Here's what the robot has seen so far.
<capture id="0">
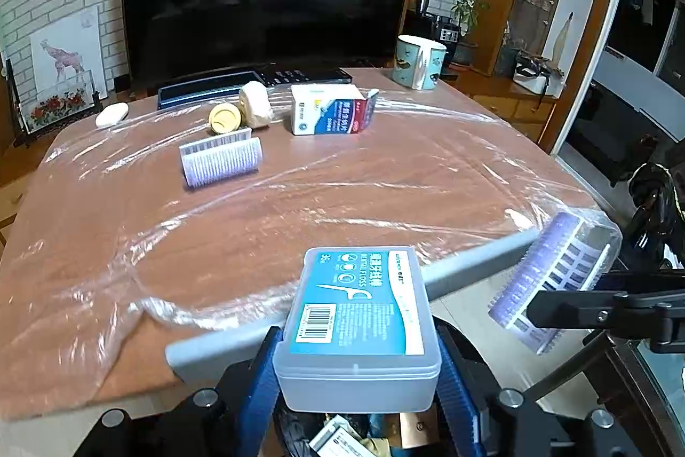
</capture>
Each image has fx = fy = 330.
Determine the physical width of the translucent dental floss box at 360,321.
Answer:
The translucent dental floss box at 360,321: about 51 mm.
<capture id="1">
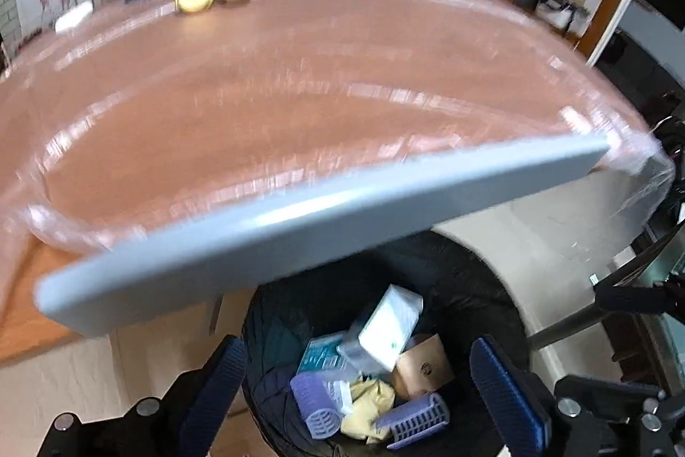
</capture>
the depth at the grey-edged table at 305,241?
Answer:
The depth is 106 mm.
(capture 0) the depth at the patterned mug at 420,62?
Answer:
I'd say 459 mm.
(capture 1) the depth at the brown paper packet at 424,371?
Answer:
337 mm.
